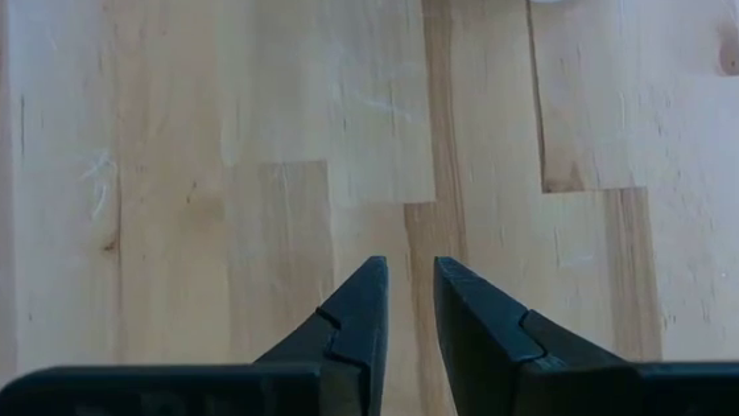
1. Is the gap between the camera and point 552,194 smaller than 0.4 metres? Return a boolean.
true
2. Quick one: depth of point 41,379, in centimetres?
Close to 3.4 centimetres.
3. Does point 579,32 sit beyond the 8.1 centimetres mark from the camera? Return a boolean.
true
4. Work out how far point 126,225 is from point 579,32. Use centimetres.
Just about 20.6 centimetres.
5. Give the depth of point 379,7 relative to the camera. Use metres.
The depth is 0.180 metres.
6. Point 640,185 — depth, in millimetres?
Estimated at 173 millimetres.
